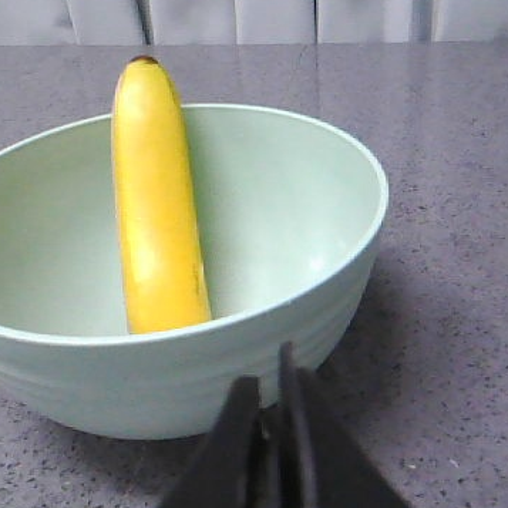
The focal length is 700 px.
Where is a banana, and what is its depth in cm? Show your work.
Pixel: (167, 295)
Opposite edges: (115, 198), (193, 187)
Span in pixels = sqrt((193 - 115)**2 + (198 - 187)**2) = 79 px
Real span ~ 3.8 cm
Distance = focal length * real span / span in pixels = 700 * 3.8 / 79 = 33.7 cm
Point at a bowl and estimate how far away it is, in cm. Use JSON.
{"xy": [17, 265], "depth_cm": 34.7}
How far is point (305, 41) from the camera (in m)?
0.790
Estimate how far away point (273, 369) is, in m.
0.254
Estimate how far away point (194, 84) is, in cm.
70.0
